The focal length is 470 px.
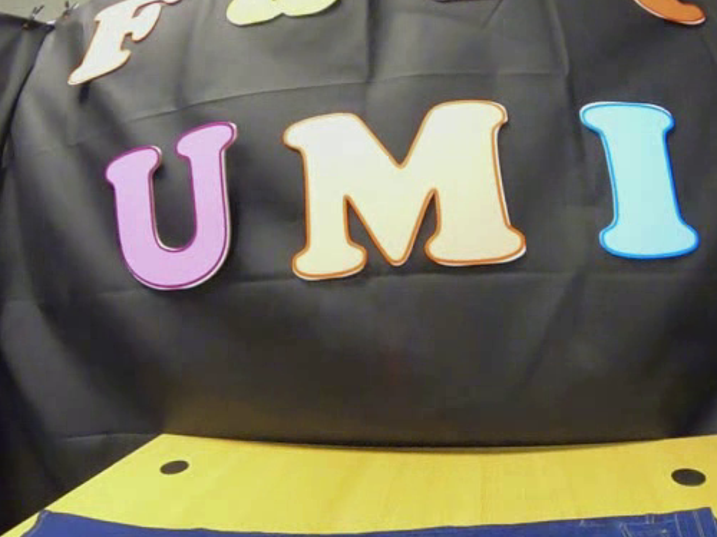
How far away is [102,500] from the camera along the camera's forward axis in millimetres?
598

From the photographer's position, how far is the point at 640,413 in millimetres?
636

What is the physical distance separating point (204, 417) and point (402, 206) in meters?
0.572

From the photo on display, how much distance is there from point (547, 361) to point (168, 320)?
0.668m

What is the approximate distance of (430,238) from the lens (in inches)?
28.16

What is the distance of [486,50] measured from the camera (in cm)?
72.0

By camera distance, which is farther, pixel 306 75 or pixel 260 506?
pixel 306 75

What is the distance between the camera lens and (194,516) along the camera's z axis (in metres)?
0.549

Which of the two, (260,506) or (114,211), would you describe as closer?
(260,506)

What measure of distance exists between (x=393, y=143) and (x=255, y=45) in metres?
0.386

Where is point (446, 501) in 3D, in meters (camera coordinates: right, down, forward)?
(0.116, 0.356, 0.543)

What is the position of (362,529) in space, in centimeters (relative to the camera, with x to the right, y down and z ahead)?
(-0.3, 36.8, 49.5)

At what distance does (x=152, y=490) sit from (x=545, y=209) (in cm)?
82.5

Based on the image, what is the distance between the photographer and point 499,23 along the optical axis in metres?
0.716

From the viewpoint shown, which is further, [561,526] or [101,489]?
[101,489]

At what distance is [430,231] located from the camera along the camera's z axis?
71.6cm

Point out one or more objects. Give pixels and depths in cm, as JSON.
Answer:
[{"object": "table", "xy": [426, 480], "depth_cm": 61.4}]

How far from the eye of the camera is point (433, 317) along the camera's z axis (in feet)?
2.331
